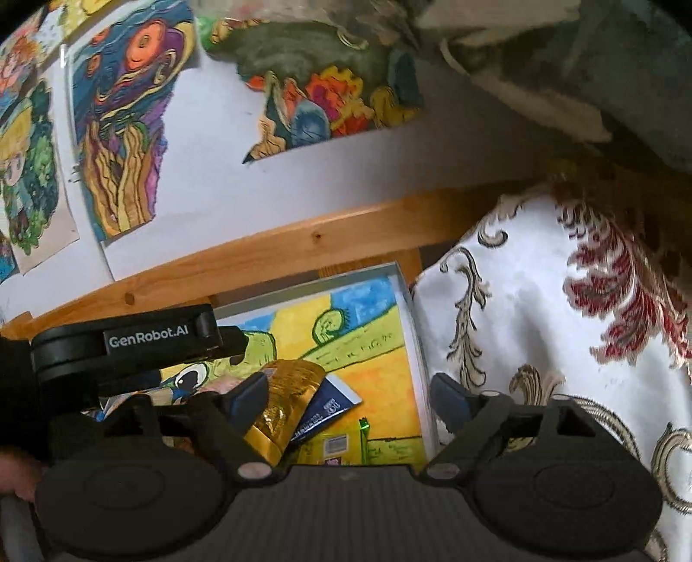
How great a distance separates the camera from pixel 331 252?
13.79 inches

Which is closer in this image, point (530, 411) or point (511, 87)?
point (530, 411)

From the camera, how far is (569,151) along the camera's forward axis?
323mm

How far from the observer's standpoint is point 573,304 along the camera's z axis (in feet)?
0.522

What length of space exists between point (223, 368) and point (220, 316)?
0.236ft

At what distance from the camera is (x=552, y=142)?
342 mm

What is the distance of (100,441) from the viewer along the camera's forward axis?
0.172ft

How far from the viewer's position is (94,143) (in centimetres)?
33.9

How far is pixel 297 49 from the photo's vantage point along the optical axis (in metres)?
0.311

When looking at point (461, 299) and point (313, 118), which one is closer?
point (461, 299)

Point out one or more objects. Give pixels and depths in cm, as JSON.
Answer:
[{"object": "embroidered white cushion", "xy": [541, 311], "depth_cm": 17.7}]

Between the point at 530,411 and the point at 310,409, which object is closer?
the point at 530,411

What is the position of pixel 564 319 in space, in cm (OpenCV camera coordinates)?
(12.7, 1.2, 16.0)

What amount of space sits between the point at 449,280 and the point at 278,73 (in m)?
0.328

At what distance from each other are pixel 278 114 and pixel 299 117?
28mm

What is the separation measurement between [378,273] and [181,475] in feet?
0.942

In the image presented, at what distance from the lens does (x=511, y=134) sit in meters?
0.350

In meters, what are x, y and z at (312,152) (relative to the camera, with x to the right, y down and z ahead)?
(-0.046, -0.184, 0.371)
